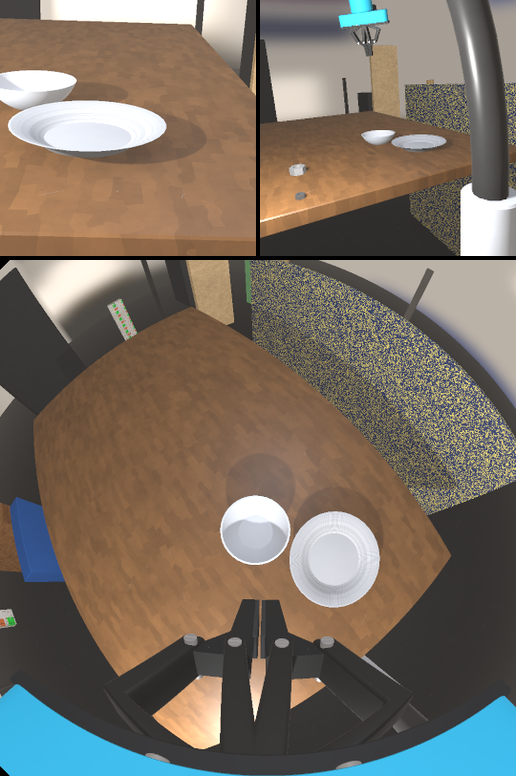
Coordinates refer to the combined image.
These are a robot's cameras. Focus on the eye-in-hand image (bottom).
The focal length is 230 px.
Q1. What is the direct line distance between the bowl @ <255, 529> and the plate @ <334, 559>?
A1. around 14.7 cm

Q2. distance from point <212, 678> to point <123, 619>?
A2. around 20.4 cm

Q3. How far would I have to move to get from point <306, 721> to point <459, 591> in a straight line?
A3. around 143.4 cm

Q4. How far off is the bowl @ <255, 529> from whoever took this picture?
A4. around 38.4 cm

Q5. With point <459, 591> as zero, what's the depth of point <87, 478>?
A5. around -73.4 cm

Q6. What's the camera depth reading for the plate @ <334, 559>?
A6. around 37.1 cm

